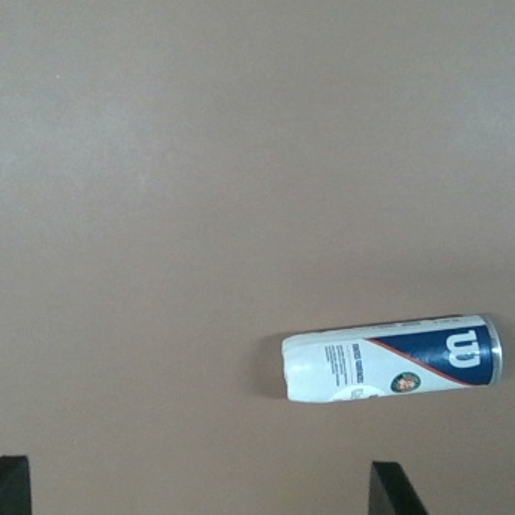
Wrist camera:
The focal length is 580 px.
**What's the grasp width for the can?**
7.2 centimetres

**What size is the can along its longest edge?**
21.5 centimetres

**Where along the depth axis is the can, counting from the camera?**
57.5 centimetres

